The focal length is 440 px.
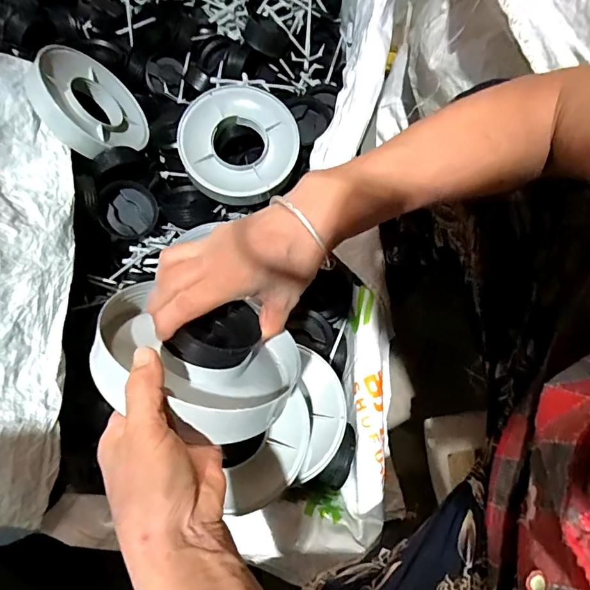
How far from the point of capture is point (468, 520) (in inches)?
14.51

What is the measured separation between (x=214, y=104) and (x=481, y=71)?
1.083 ft

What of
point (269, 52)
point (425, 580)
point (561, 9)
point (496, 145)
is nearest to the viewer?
point (496, 145)

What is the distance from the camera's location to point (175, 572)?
0.724ft

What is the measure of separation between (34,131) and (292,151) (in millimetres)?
320

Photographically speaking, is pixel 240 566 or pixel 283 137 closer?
pixel 240 566

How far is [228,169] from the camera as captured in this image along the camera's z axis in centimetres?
57.6

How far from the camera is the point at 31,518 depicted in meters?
0.389

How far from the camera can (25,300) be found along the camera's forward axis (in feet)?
1.401

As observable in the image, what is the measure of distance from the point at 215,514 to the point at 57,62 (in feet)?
1.947

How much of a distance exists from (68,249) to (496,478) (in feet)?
1.564

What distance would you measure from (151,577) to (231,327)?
0.596 feet

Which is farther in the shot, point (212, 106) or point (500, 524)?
point (212, 106)

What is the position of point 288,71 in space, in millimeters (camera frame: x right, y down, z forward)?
(-10, -380, 741)

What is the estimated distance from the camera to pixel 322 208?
29.9 centimetres

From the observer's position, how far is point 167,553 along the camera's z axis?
0.223 metres

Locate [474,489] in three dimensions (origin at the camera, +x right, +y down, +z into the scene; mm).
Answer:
(162, 176, 394)

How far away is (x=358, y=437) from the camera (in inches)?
19.05

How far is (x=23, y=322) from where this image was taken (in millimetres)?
421

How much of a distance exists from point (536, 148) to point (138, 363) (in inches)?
11.81

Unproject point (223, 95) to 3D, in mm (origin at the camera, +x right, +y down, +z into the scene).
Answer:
(-95, -267, 582)

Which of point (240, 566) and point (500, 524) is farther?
point (500, 524)

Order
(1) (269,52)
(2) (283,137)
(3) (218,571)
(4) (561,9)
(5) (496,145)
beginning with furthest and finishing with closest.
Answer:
(1) (269,52) → (2) (283,137) → (4) (561,9) → (5) (496,145) → (3) (218,571)
